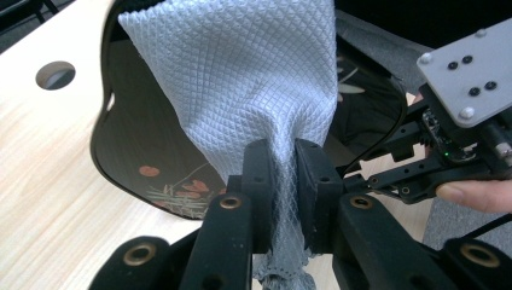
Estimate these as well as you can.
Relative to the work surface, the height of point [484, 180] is 6 inches.
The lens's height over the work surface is 12 inches.
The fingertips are 8 inches off the work surface.
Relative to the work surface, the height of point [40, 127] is 0 inches.
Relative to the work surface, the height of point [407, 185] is 5 inches.
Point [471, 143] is 7 inches above the work surface.
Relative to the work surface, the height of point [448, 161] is 6 inches.
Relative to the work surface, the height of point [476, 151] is 7 inches.
